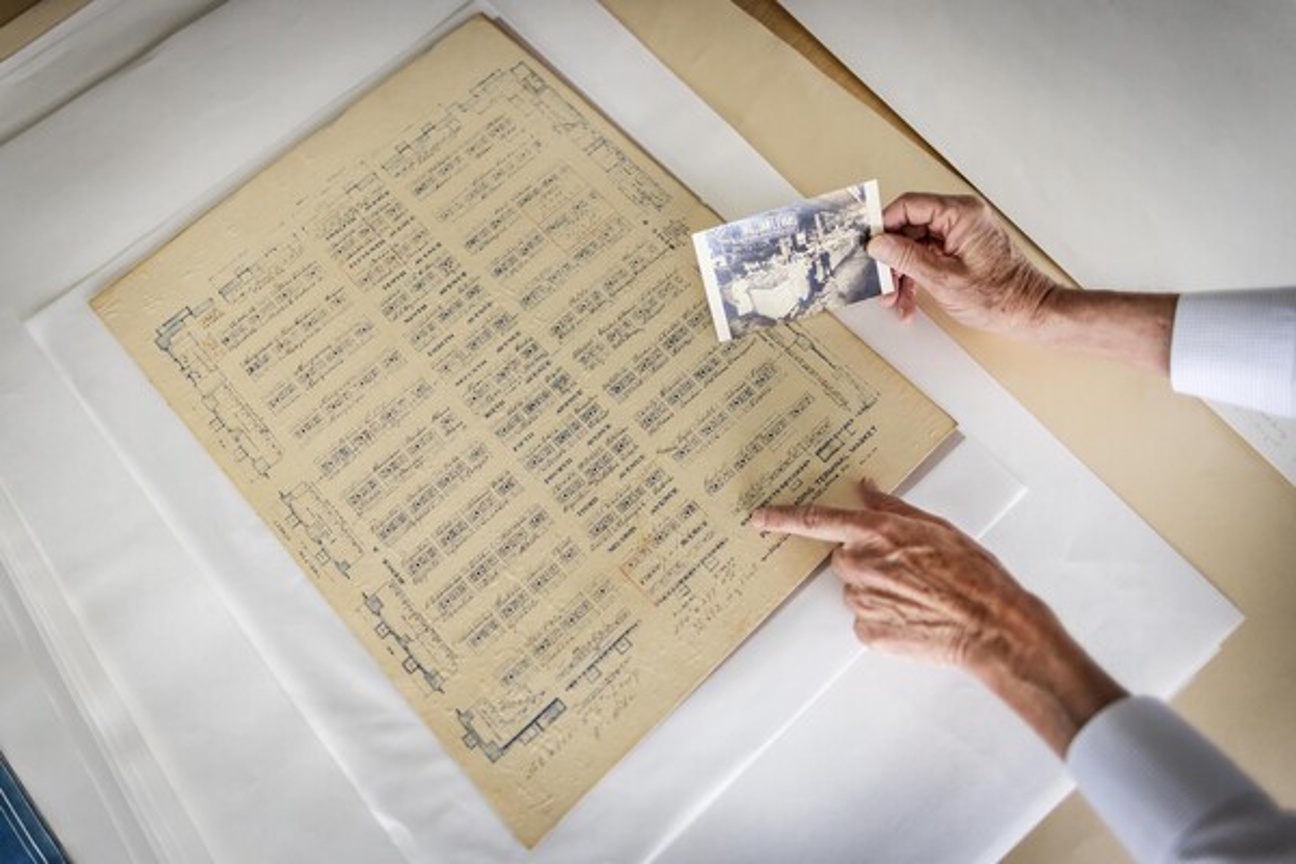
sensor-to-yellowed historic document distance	91 centimeters.
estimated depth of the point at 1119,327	90 centimeters.
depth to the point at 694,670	86 centimeters.
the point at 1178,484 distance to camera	91 centimeters.
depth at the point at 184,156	95 centimeters.
